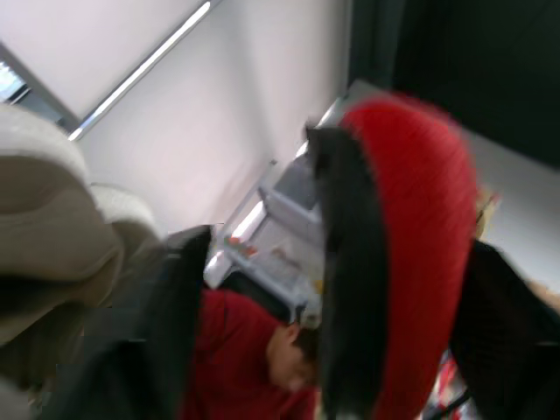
Estimate the true distance between the spot at column 27, row 58 and the spot at column 387, row 325. Give it in centimetres. Roughly is fine. Don't use digits.

one hundred eight centimetres

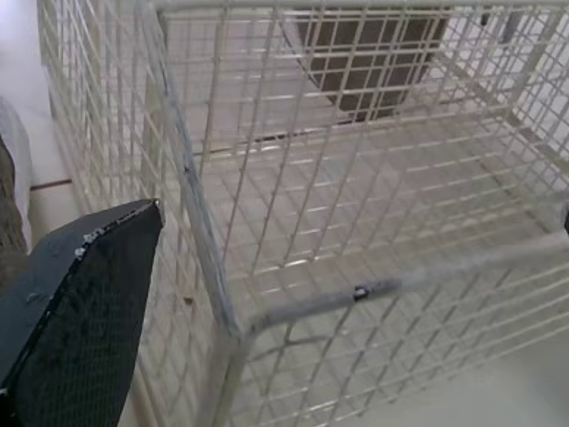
Estimate the true distance between the spot at column 509, row 206 and the spot at column 3, row 37. Give it in centimetres. Roughly is fine. Don't use digits.

thirty-one centimetres

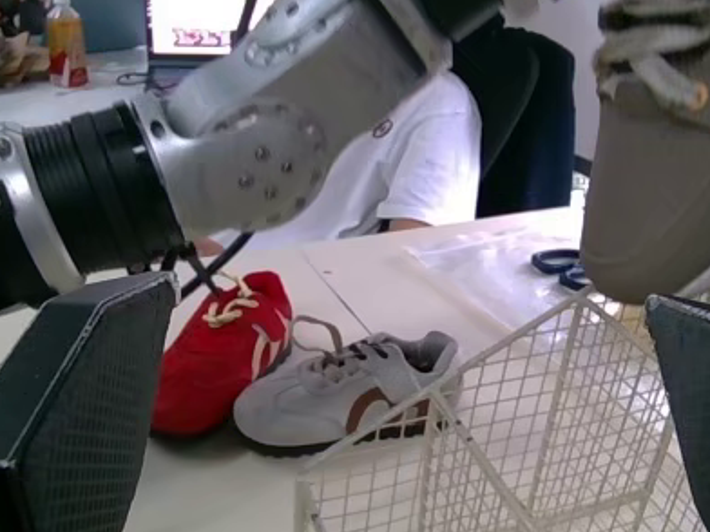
Estimate the true distance between the spot at column 383, row 256 and the spot at column 634, row 76. Give it in centimetres. Roughly is fine. Don't use digits.

fifty-one centimetres

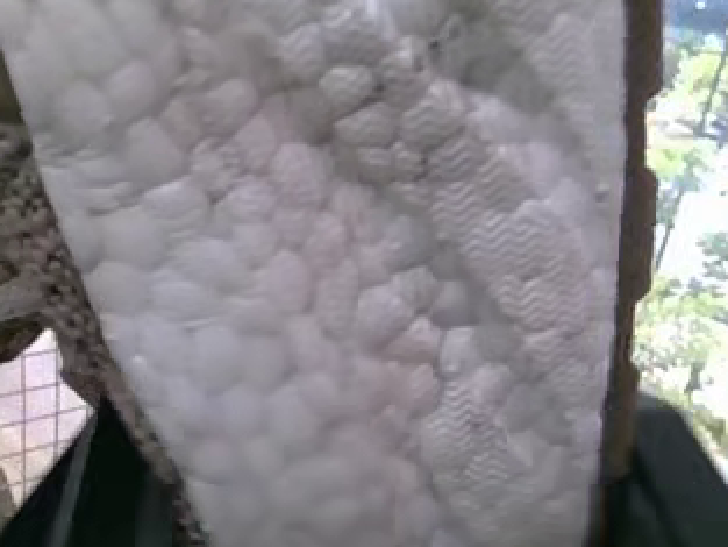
Estimate the true distance between the spot at column 56, row 87 and the spot at column 526, row 350. Give it in centimetres. Roughly is fine. Don't use digits.

four centimetres

